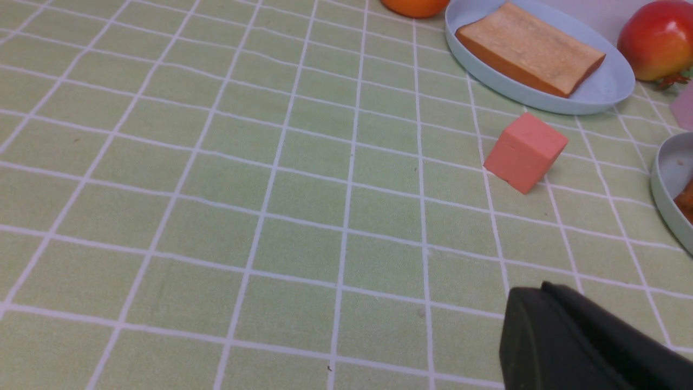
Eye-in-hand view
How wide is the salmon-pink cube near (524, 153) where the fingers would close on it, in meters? approx. 0.038 meters
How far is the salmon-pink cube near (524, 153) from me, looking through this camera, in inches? approx. 12.6 inches
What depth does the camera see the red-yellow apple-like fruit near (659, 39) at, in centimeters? approx. 45.4 centimeters
